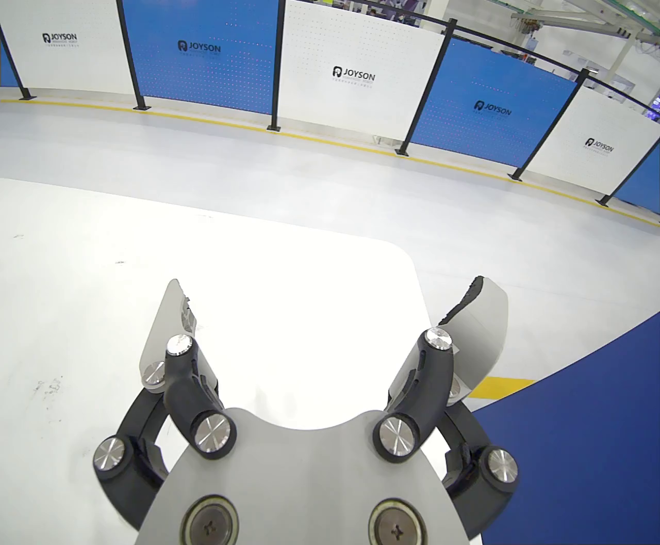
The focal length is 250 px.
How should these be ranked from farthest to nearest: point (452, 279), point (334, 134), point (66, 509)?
1. point (334, 134)
2. point (452, 279)
3. point (66, 509)

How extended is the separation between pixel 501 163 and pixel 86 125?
4294 mm

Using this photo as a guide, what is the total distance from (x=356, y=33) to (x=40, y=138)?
2767mm

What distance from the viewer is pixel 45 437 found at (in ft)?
0.656

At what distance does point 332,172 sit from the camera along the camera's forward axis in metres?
2.126

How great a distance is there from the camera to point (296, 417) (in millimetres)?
243

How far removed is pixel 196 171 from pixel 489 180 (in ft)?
9.616

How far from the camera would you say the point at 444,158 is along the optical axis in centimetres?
277.0

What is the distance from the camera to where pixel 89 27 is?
6.535 ft

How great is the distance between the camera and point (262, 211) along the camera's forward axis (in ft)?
5.272

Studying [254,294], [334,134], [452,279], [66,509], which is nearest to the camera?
[66,509]

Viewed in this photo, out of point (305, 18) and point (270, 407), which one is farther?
point (305, 18)

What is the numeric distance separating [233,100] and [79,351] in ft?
9.617

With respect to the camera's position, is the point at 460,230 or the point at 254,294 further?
the point at 460,230

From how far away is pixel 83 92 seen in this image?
7.927 feet

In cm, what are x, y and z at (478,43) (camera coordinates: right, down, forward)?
(148.4, -200.9, 196.7)

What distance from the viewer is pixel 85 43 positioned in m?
2.082

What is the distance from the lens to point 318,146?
2468 mm

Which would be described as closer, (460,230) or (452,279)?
(452,279)

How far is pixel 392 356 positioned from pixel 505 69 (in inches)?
123.21

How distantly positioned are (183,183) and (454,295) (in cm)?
187.6

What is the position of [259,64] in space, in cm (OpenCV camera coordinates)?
(-49.5, -192.6, 224.0)

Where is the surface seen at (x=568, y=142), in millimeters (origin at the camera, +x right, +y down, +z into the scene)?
(2842, -1404, 2419)
